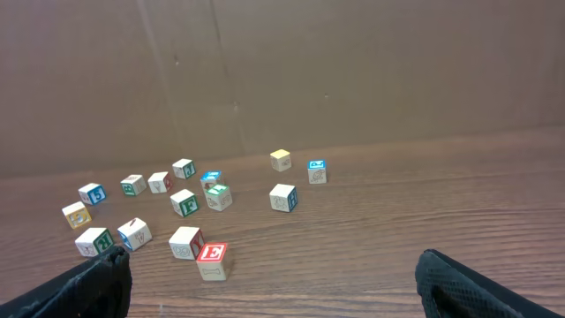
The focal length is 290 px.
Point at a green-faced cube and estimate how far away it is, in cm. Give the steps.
Location: (183, 199)
Opposite edges: (179, 192), (190, 214)
Span in pixels = √((190 − 179)² + (214 − 192)²) = 25 px
Physical span ≈ 4.0 cm
Depth = focal length × physical span / span in pixels = 290 × 4.0 / 25 = 46.4 cm
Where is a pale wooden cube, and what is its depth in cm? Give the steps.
Location: (187, 242)
Opposite edges: (169, 242), (204, 242)
Span in pixels = 204 − 169 = 35 px
Physical span ≈ 4.4 cm
Depth = focal length × physical span / span in pixels = 290 × 4.4 / 35 = 36.5 cm
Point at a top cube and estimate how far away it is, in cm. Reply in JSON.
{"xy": [281, 163], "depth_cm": 54.8}
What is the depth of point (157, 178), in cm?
53.6
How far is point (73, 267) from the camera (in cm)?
39.1
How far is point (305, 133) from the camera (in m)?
0.614
